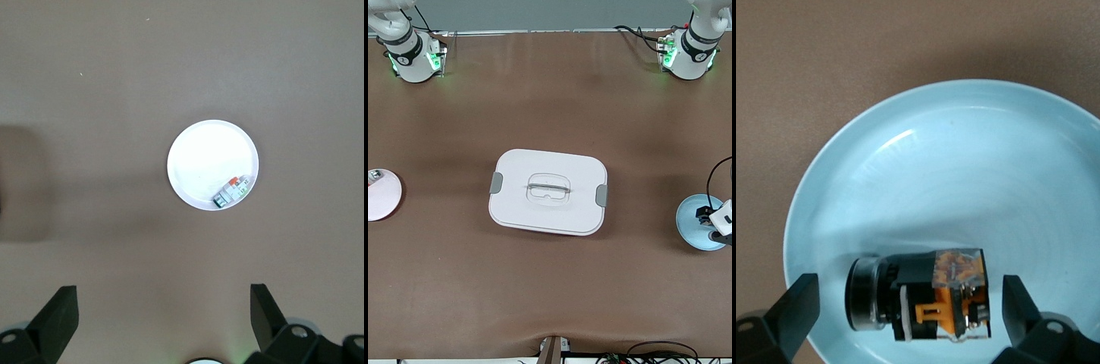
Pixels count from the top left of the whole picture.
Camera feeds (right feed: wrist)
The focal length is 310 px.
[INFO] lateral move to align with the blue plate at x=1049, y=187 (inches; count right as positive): 2.7
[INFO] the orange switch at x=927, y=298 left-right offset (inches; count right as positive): 0.4
